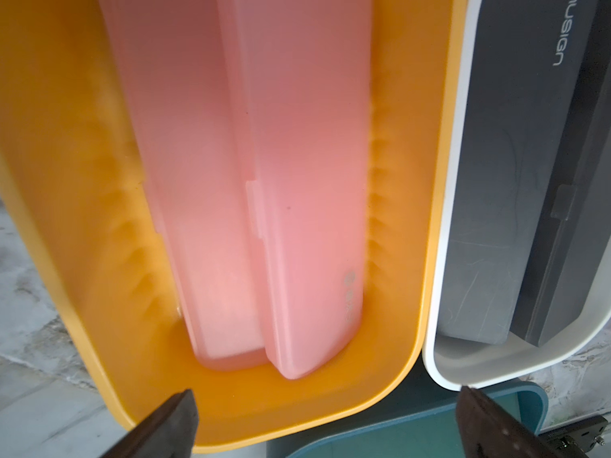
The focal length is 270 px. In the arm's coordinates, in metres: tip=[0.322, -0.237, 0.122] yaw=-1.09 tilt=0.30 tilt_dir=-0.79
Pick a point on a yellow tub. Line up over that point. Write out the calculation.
Yellow tub: pixel (29, 64)
Going straight down, the gripper lands at: (293, 299)
Offset right in the image ~ -0.090 m
Offset up in the image ~ 0.106 m
Image right, in the arm's axes = (cos(yaw), sin(yaw)) = (cos(-1.09), sin(-1.09)) = (0.462, -0.887)
Image up, in the arm's axes = (-sin(yaw), cos(yaw)) = (0.887, 0.462)
Move = offset right * image right + offset up * image up = -0.090 * (0.462, -0.887) + 0.106 * (0.887, 0.462) = (0.052, 0.129) m
Target = tip + move = (0.322, -0.237) + (0.052, 0.129) = (0.374, -0.108) m
Length of the move = sqrt(0.052**2 + 0.129**2) = 0.139 m
Lined up before the move (within 0.02 m)? 0.139 >= 0.02, so no
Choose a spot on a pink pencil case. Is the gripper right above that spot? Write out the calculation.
Pink pencil case: pixel (246, 76)
Going straight down, the gripper lands at: (293, 299)
Offset right in the image ~ -0.015 m
Offset up in the image ~ 0.105 m
Image right, in the arm's axes = (cos(yaw), sin(yaw)) = (cos(-1.09), sin(-1.09)) = (0.462, -0.887)
Image up, in the arm's axes = (-sin(yaw), cos(yaw)) = (0.887, 0.462)
Move = offset right * image right + offset up * image up = -0.015 * (0.462, -0.887) + 0.105 * (0.887, 0.462) = (0.086, 0.062) m
Target = tip + move = (0.322, -0.237) + (0.086, 0.062) = (0.408, -0.175) m
Length of the move = sqrt(0.086**2 + 0.062**2) = 0.106 m
Lined up (within 0.02 m)? 0.106 >= 0.02, so no
